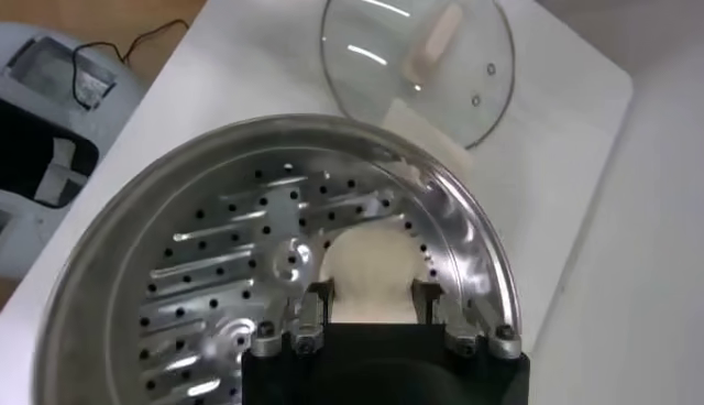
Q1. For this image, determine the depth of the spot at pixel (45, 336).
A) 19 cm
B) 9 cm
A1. A)

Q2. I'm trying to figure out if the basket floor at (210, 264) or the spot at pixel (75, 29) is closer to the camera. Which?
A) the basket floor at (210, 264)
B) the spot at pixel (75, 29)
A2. A)

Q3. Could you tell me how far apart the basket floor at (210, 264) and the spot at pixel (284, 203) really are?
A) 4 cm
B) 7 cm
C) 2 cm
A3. B)

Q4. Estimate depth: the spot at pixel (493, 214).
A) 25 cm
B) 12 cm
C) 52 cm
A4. C)

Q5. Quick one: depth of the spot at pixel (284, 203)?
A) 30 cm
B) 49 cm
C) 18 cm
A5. A)

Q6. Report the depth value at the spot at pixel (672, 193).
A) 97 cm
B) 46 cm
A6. B)

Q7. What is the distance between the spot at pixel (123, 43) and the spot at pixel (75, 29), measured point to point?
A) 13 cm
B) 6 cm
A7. A)

